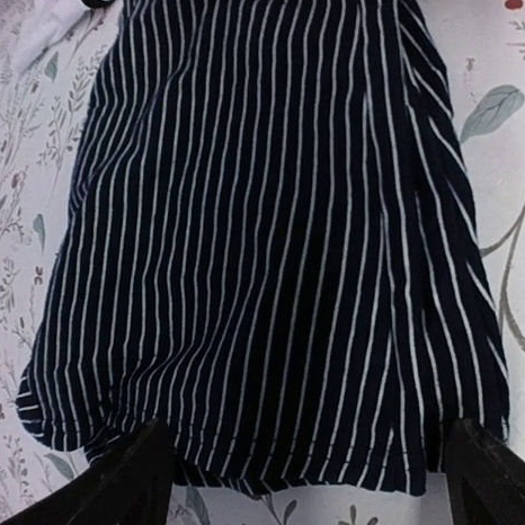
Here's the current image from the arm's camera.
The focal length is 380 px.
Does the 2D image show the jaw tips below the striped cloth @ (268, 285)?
yes

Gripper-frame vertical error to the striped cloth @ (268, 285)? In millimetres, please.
up: 22

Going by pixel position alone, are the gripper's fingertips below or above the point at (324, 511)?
above

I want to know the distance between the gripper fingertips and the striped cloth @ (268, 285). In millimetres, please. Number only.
53

